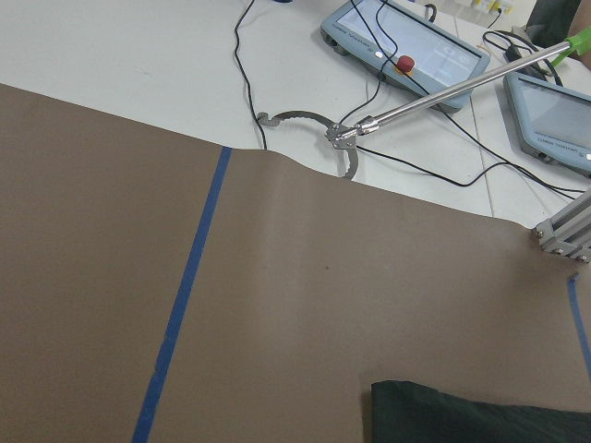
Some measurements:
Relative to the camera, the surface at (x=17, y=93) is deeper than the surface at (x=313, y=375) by 3 in.
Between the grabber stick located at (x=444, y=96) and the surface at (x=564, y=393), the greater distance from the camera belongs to the grabber stick located at (x=444, y=96).
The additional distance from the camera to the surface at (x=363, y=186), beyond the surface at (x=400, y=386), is 5 in.
